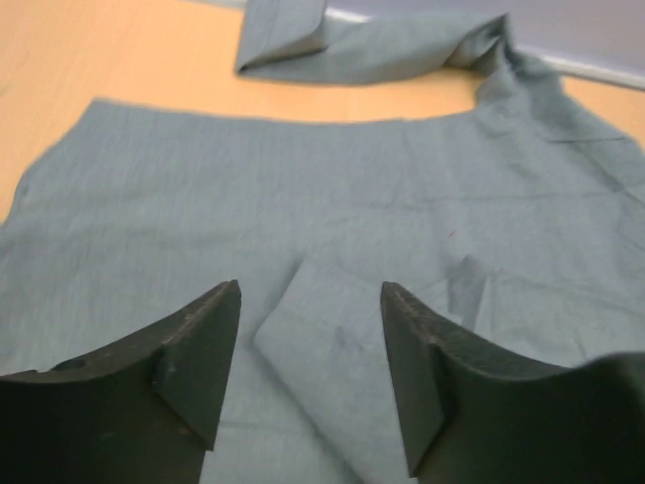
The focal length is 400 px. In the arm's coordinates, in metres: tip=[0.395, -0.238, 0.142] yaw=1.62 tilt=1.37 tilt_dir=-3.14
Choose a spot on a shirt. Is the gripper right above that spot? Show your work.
Shirt: pixel (333, 344)
Spot straight below the gripper: (277, 358)
Offset right in the image ~ 0.038 m
Offset up in the image ~ 0.011 m
Image right, in the arm's axes = (cos(yaw), sin(yaw)) = (cos(1.62), sin(1.62)) = (-0.049, 0.999)
Image up, in the arm's axes = (-sin(yaw), cos(yaw)) = (-0.999, -0.049)
Move = offset right * image right + offset up * image up = 0.038 * (-0.049, 0.999) + 0.011 * (-0.999, -0.049) = (-0.013, 0.037) m
Target = tip + move = (0.395, -0.238) + (-0.013, 0.037) = (0.382, -0.201) m
Length of the move = sqrt((-0.013)**2 + 0.037**2) = 0.039 m
Lined up (within 0.02 m)? 0.039 >= 0.02, so no
